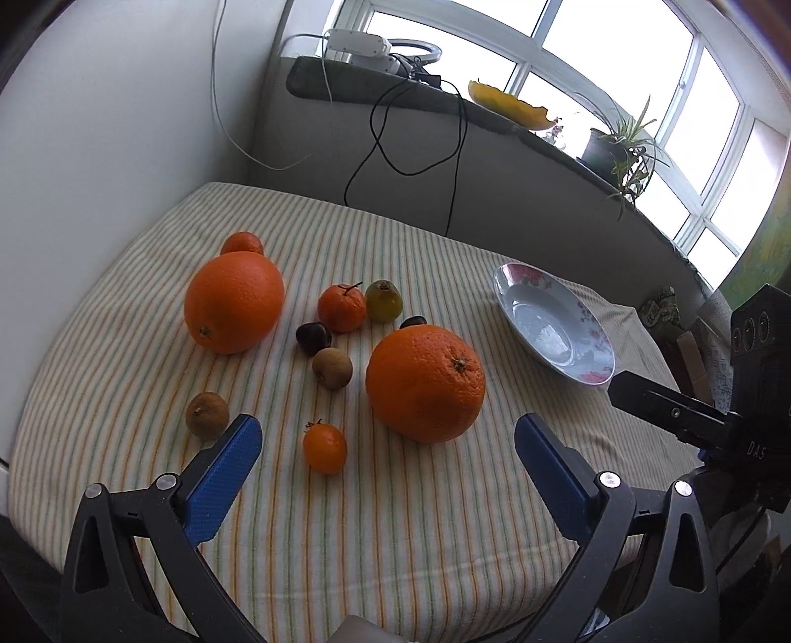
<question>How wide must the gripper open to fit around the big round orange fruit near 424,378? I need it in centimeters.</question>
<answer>Around 7 cm, I'd say.</answer>
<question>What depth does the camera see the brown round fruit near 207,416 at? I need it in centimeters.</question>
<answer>The depth is 13 cm.</answer>
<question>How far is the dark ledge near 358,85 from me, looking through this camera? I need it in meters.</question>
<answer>The depth is 0.40 m.</answer>
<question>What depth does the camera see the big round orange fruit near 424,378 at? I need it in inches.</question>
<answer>Maybe 6 in.</answer>
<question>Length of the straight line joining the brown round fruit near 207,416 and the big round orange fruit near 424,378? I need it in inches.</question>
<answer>About 5 in apart.</answer>
